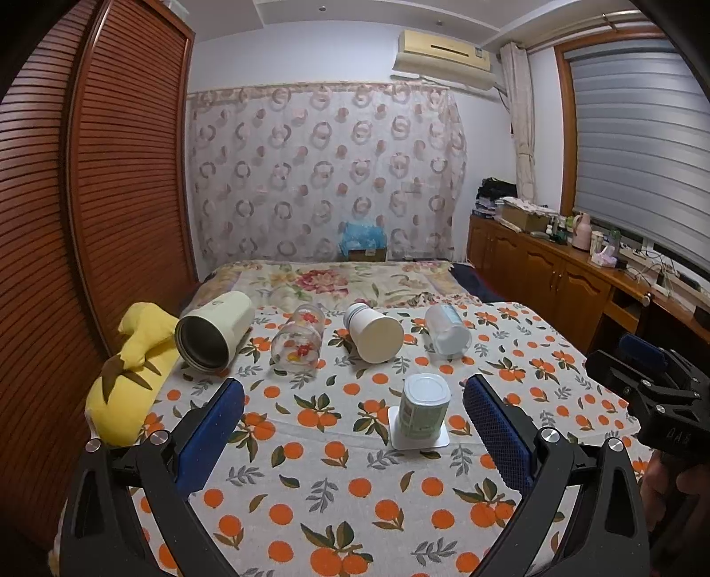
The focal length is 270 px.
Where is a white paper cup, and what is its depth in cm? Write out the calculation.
Location: (375, 338)
Edge pixels: (359, 357), (381, 314)
Span in the image = √((381 - 359)² + (357 - 314)²) = 48 px
True span ≈ 6.5 cm
Distance = focal length × true span / span in the image = 270 × 6.5 / 48 = 36.6 cm
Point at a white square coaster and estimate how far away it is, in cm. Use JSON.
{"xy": [417, 439], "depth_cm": 25.3}
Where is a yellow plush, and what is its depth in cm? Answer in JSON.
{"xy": [128, 373], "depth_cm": 40.3}
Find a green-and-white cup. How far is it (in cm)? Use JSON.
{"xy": [424, 410], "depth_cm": 23.1}
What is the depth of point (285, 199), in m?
2.035
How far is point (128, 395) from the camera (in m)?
0.364
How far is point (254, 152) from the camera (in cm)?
183.1
